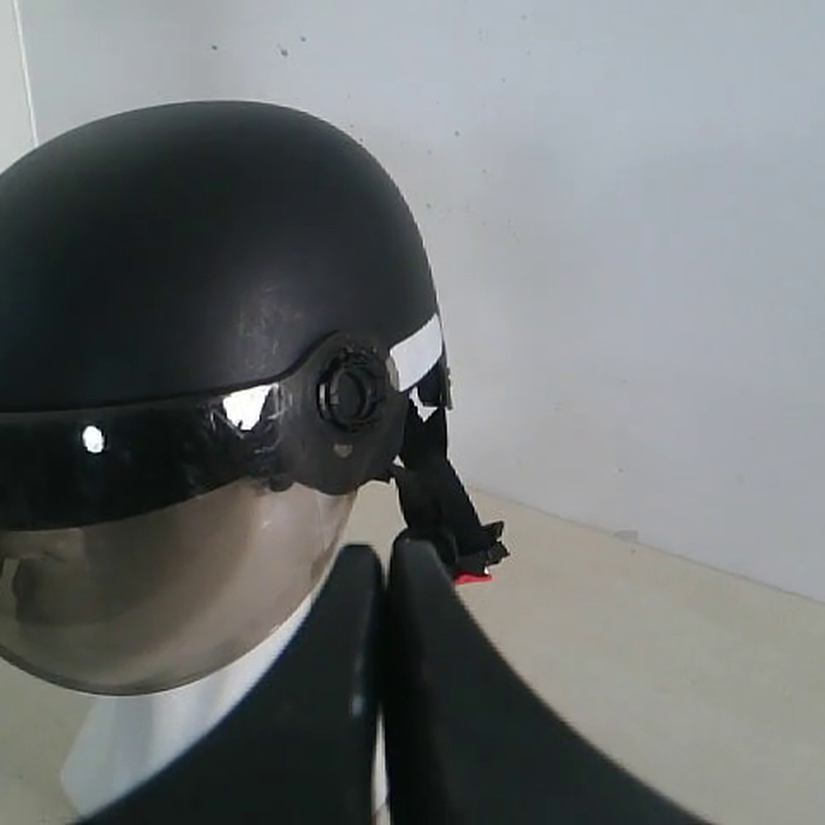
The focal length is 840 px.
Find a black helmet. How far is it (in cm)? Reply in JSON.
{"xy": [176, 348], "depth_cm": 29.8}
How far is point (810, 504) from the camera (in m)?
0.702
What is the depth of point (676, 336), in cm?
71.3
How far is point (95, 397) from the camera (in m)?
0.291
